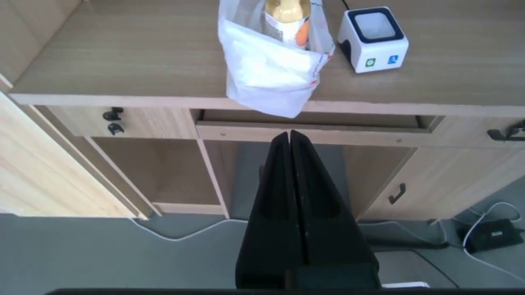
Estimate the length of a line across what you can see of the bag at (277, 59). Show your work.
Real size ≈ 16.3 cm
Endpoints: (225, 59), (329, 59)
Apparent size = 329 - 225 = 104 px
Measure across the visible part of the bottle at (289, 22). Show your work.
Real size ≈ 6.8 cm
Endpoints: (266, 21), (308, 24)
Apparent size = sqrt((308 - 266)^2 + (24 - 21)^2) = 42 px
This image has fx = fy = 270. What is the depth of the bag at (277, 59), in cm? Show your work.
Depth = focal length * real size / apparent size = 270 * 16.3 / 104 = 42.3 cm
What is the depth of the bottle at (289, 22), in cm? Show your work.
Depth = focal length * real size / apparent size = 270 * 6.8 / 42 = 43.7 cm
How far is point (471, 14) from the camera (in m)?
0.669
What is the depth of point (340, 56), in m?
0.572
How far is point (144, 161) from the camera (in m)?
0.968
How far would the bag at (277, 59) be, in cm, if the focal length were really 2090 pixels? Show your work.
Depth = focal length * real size / apparent size = 2090 * 16.3 / 104 = 327.6 cm
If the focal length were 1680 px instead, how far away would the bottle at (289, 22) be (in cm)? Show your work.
Depth = focal length * real size / apparent size = 1680 * 6.8 / 42 = 272.0 cm
